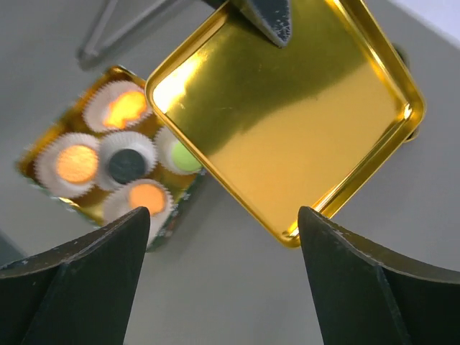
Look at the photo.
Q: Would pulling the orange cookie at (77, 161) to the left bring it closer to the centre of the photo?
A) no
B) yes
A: A
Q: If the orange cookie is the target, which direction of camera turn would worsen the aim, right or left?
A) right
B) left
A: A
